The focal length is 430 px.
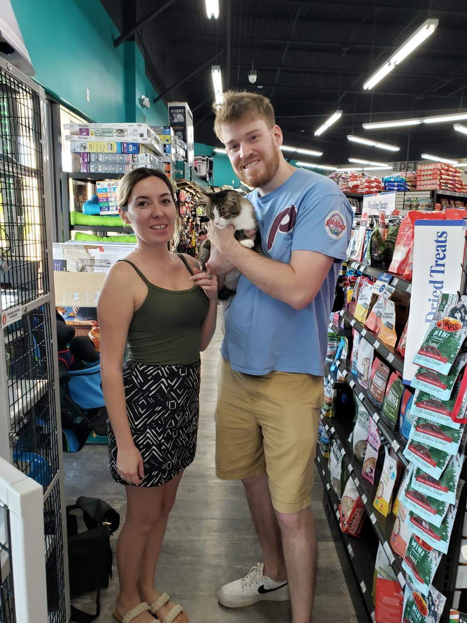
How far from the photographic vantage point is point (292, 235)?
62.8 inches

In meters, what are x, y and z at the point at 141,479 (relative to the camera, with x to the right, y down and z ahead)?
(-0.35, 0.63, 1.63)

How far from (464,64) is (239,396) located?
551 inches

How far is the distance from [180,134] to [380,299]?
7.75 m

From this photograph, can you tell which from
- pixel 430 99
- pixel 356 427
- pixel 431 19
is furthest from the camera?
pixel 430 99

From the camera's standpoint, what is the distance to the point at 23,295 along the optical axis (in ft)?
4.81

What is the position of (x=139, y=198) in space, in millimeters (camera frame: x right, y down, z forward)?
(-348, -419, 1590)

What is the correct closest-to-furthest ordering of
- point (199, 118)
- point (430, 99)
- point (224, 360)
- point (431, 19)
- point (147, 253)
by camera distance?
point (147, 253) → point (224, 360) → point (431, 19) → point (430, 99) → point (199, 118)

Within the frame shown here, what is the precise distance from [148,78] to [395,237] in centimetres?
1059

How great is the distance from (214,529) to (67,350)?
1.50m

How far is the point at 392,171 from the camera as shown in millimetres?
23747

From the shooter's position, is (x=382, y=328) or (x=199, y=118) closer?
(x=382, y=328)

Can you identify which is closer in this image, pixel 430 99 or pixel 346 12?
pixel 346 12

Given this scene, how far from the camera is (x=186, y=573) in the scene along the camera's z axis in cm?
222

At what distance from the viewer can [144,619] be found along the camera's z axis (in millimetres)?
1817

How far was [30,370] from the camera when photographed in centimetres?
161

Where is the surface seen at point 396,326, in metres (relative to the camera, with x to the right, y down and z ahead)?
(0.88, 0.08, 2.33)

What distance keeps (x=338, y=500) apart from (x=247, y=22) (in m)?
11.2

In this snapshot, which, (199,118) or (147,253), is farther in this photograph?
(199,118)

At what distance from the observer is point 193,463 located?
3.35 m

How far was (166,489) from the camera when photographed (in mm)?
1793

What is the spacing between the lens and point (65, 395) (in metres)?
2.83

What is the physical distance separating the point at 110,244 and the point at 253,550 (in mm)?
2714
